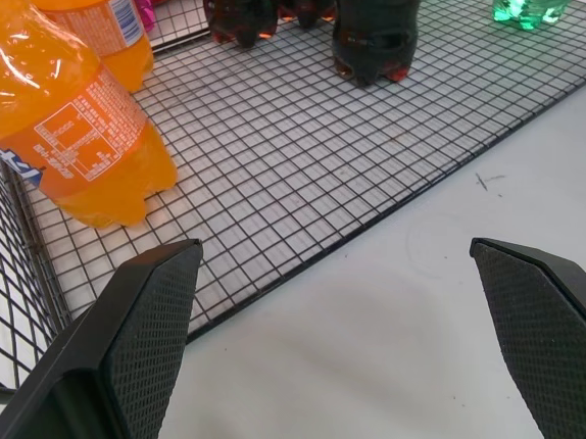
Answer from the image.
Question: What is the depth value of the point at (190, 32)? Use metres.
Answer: roughly 0.367 m

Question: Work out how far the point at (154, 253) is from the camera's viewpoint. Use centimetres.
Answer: roughly 9.0 cm

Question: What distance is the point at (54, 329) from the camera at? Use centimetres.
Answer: roughly 18.0 cm

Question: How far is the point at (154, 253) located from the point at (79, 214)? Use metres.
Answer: roughly 0.144 m

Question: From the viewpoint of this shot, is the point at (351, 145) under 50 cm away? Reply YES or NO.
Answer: YES

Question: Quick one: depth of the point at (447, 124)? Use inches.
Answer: roughly 10.2 in

